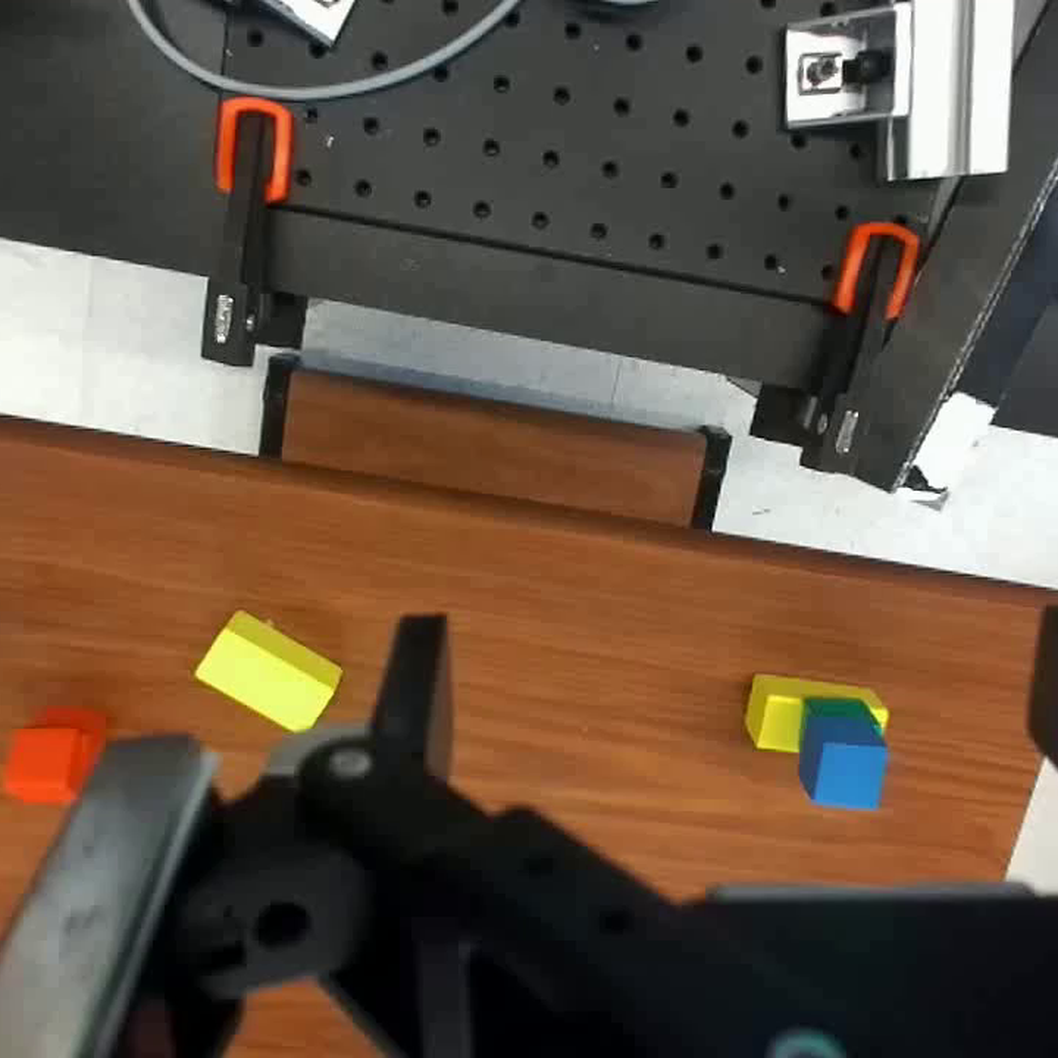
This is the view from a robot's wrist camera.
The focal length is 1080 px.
**Question:** Turn this picture through a full turn: is the blue cube at (x=841, y=744) then on the right or left of it?
**Answer:** Right

**Question:** Would turning the camera to the left make the yellow block at (x=260, y=666) drift toward the edge of the frame?
**Answer:** No

**Question:** If the yellow block at (x=260, y=666) tows the blue cube at (x=841, y=744) behind it, which way is the pair heading in the image, right or left?
**Answer:** Left

